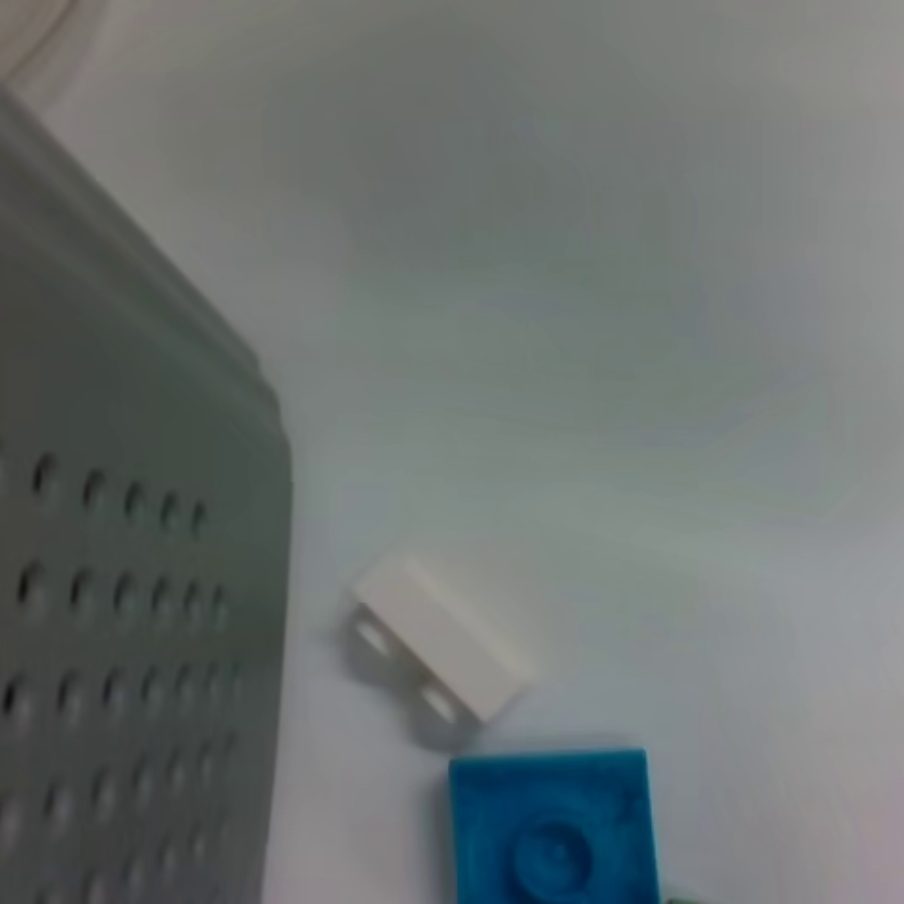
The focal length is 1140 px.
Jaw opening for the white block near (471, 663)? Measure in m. About 0.011 m.
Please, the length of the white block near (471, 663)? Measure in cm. About 3.0 cm.
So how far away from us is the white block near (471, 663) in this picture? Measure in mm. About 184 mm.
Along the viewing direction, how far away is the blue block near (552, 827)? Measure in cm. About 18.4 cm.
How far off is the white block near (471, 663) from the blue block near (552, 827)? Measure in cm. About 2.9 cm.
